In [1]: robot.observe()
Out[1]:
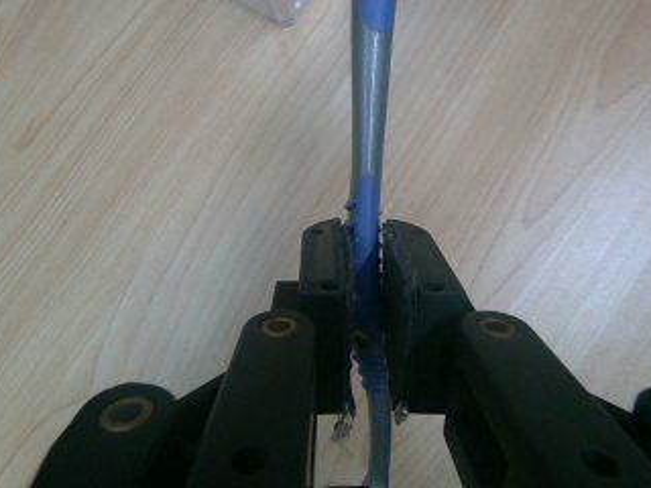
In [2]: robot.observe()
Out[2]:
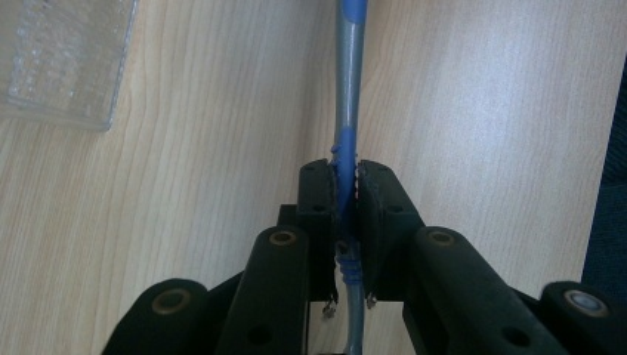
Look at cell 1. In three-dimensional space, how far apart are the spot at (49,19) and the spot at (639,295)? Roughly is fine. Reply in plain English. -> I'd say 31 centimetres.
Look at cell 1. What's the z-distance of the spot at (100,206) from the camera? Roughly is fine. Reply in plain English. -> 21 centimetres.
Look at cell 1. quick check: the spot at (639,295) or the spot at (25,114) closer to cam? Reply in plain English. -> The spot at (639,295), by the look of it.
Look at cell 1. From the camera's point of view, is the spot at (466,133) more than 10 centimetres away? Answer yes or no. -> Yes
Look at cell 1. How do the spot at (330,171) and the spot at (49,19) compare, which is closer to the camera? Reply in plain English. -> It looks like the spot at (330,171) is nearer.
